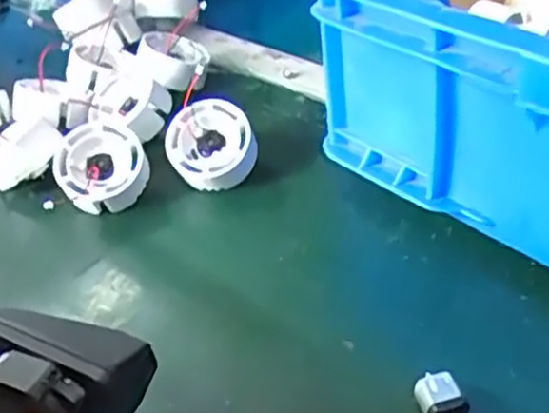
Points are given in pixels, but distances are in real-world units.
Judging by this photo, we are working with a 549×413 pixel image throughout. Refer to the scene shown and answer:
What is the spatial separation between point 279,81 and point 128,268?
0.659ft

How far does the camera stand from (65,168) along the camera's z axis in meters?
0.467

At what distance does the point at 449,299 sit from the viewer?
15.13 inches

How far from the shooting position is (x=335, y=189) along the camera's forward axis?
44.9cm

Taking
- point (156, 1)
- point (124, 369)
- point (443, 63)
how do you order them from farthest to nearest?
1. point (156, 1)
2. point (443, 63)
3. point (124, 369)

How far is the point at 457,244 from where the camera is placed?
407 mm

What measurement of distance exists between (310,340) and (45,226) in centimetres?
21.5

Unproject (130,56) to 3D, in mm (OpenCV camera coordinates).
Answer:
(-113, -118, 584)

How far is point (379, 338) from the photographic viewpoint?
36.9 cm

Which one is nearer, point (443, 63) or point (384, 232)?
point (443, 63)

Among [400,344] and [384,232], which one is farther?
[384,232]

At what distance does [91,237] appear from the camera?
19.00 inches

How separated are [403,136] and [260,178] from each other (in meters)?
0.110

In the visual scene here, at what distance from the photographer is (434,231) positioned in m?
0.412

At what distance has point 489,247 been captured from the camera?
15.57 inches

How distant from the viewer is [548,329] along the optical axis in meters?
0.363

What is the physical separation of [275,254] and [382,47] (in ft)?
0.441

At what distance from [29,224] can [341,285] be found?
0.738 ft

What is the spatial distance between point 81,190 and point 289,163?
0.429 ft

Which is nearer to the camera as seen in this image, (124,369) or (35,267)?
(124,369)

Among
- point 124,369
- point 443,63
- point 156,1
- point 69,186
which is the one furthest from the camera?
point 156,1

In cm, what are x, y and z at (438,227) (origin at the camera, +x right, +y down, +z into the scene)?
(9.2, 1.2, 41.0)

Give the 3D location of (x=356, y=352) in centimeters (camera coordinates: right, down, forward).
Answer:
(4.1, 7.2, 36.5)
